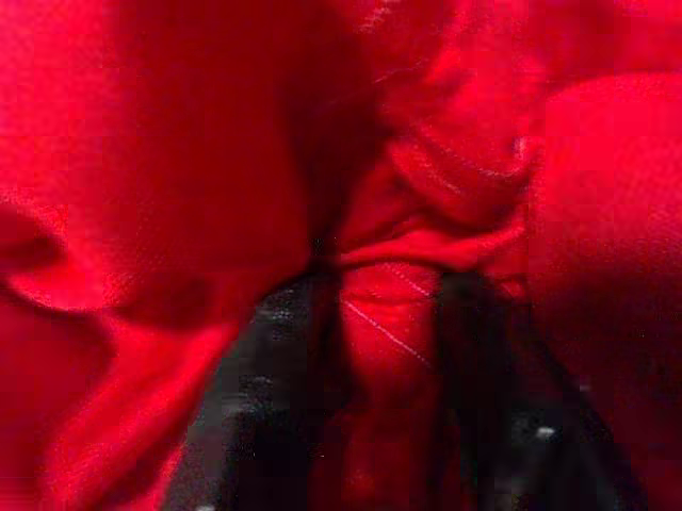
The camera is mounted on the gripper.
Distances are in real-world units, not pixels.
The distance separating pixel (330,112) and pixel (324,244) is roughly 31 millimeters.
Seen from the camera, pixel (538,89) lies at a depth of 73 millimeters.
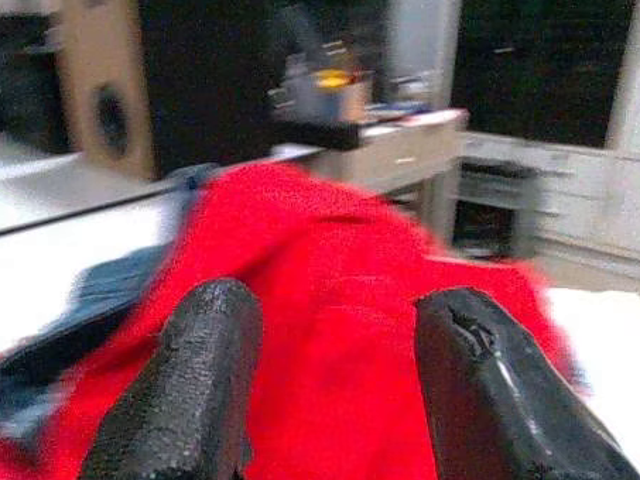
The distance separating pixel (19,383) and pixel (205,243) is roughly 87 millimeters.
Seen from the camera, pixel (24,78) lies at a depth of 959 millimeters.
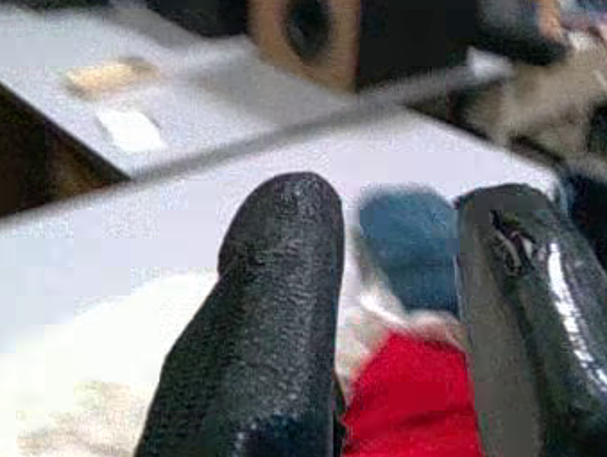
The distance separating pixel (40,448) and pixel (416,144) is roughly 651 millimeters.
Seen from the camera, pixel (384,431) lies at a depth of 351 millimeters.
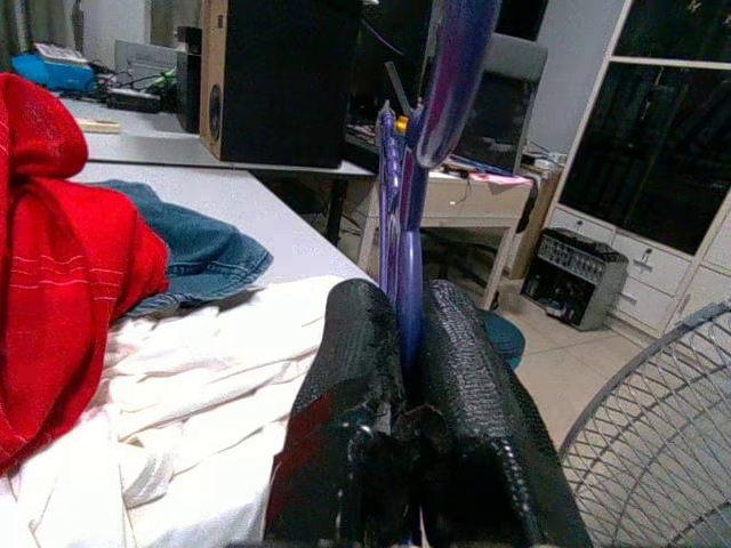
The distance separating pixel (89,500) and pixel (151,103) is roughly 1294 millimeters.
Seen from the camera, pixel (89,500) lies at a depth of 209 millimeters.
